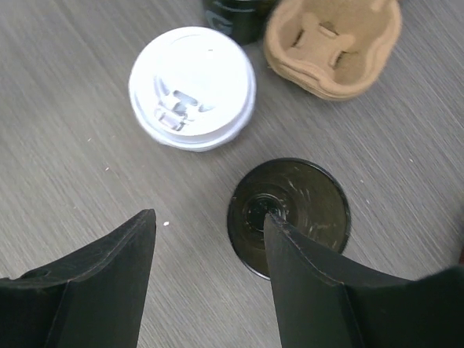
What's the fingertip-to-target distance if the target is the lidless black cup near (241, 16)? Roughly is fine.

approx. 19 centimeters

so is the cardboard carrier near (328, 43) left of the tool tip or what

no

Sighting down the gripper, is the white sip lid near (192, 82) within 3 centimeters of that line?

yes

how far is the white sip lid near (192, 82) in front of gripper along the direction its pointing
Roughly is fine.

approx. 11 centimeters

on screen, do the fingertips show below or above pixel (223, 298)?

above

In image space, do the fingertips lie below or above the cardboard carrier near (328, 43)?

below

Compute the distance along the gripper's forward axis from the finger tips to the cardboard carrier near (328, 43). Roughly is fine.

approx. 22 centimeters

